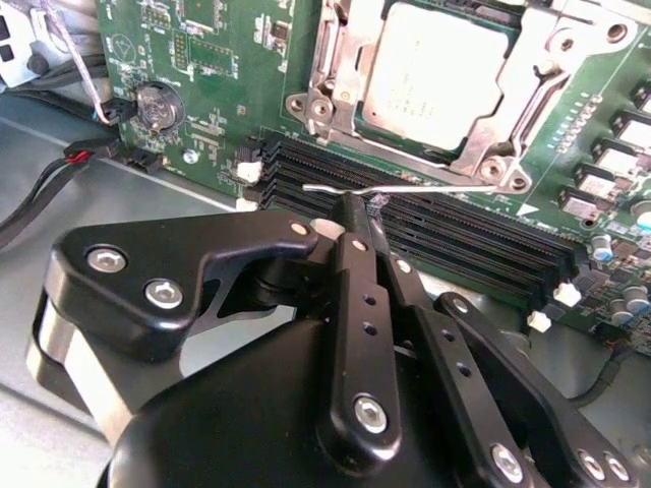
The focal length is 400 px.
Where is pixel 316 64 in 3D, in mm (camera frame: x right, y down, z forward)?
(-3, -65, 148)

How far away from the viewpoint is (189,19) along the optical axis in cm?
15.9

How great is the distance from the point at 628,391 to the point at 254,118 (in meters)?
0.205

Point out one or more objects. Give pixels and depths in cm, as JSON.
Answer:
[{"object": "locking lever", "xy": [437, 189], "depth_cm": 16.7}]

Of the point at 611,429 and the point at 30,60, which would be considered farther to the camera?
the point at 30,60

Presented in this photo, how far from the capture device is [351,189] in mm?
181

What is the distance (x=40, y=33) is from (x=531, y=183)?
0.254 meters

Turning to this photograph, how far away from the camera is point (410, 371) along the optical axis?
87 mm

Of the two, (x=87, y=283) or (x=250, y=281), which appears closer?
(x=87, y=283)

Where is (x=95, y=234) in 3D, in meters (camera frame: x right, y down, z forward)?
(-0.043, -0.001, 0.076)

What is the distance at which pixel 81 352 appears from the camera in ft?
0.226

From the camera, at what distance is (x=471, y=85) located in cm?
13.3

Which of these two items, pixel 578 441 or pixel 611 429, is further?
pixel 611 429

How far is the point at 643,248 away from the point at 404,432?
0.473 ft

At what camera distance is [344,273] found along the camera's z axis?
0.098 metres

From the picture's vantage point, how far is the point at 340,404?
6.1 centimetres

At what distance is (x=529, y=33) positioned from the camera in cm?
11.9

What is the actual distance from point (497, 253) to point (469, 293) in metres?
0.031
